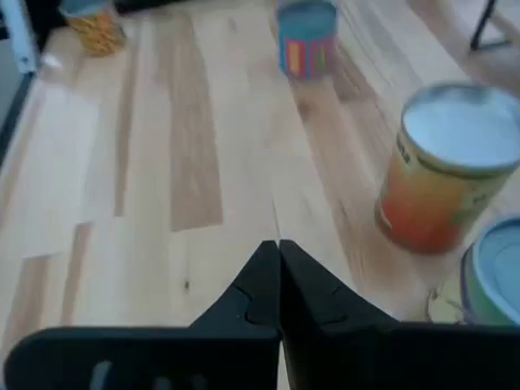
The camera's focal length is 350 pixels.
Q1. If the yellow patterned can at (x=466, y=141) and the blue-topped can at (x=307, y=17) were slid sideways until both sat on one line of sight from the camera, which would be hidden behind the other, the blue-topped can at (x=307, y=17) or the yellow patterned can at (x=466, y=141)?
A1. the blue-topped can

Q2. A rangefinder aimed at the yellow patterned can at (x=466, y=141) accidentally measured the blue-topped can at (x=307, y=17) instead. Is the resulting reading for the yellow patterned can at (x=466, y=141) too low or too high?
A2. too high

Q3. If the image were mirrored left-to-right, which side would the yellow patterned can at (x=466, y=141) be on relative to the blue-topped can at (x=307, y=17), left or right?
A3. left

